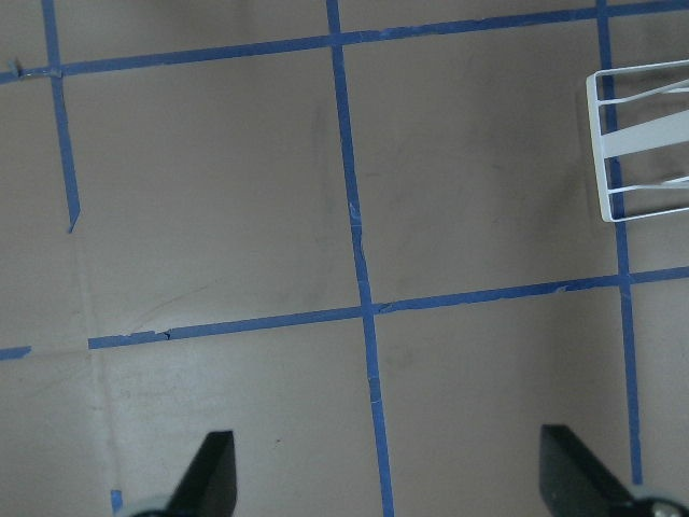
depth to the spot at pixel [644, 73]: 17 in
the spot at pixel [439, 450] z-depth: 18 in
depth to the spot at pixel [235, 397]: 18 in
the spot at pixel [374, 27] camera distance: 17 in
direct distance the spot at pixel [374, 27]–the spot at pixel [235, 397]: 14 in
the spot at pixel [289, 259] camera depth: 18 in
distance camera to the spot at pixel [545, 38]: 17 in
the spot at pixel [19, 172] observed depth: 17 in
